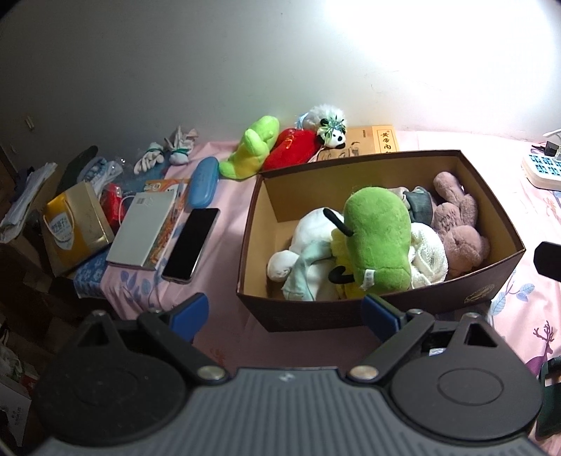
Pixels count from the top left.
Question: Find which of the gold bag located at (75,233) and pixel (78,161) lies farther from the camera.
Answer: pixel (78,161)

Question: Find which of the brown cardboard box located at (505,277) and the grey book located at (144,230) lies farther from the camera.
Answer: the grey book

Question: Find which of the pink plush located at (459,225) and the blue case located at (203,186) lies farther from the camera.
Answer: the blue case

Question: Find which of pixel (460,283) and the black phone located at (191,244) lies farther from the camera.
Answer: the black phone located at (191,244)

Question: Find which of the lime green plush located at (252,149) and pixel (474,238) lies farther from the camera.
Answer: the lime green plush located at (252,149)

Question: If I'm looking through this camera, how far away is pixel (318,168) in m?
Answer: about 0.382 m

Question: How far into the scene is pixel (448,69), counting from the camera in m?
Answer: about 0.432 m

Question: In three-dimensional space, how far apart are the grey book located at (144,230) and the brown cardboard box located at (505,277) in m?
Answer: about 0.688 m

